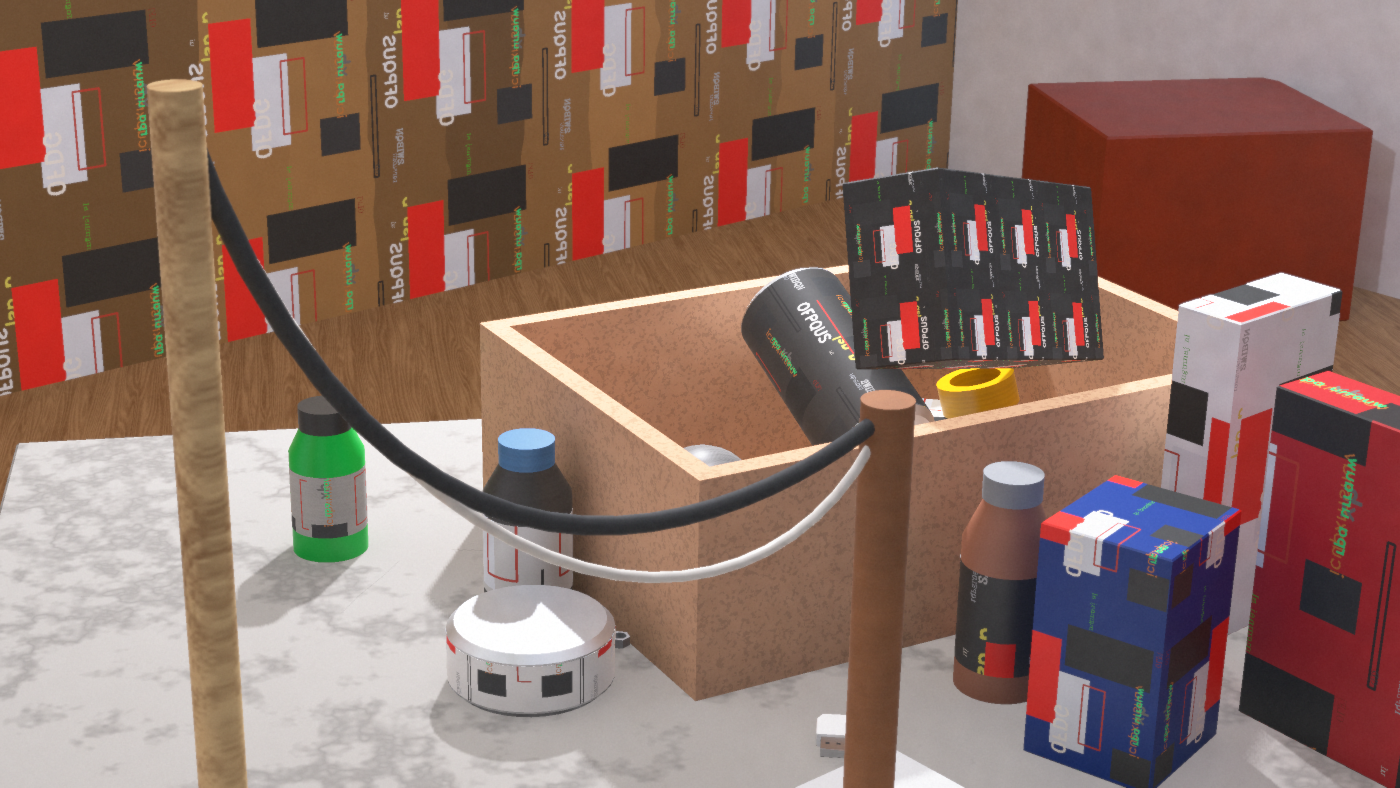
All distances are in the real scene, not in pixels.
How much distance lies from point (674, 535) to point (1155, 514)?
0.235 metres

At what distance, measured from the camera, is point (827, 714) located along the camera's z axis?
107.7 centimetres

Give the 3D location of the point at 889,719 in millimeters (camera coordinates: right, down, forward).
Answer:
(80, 138, 931)

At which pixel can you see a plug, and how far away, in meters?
[831,735], 1.058 meters

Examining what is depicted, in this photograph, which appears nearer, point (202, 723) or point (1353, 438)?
point (202, 723)

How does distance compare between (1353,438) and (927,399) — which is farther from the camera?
(927,399)

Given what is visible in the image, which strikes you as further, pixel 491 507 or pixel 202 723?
pixel 491 507

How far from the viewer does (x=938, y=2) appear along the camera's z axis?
467.6 centimetres

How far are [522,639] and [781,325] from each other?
270 millimetres

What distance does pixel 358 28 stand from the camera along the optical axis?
373.2cm

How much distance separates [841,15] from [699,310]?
10.698 feet

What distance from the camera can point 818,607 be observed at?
112.1 centimetres

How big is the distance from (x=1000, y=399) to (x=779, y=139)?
3187 millimetres

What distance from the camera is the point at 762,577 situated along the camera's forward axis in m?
1.097

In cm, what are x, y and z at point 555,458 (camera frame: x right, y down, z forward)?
(-7.9, 3.5, 120.6)

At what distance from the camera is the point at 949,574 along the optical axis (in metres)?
1.158

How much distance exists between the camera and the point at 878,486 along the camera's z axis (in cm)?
89.1

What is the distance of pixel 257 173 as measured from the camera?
3.679 metres
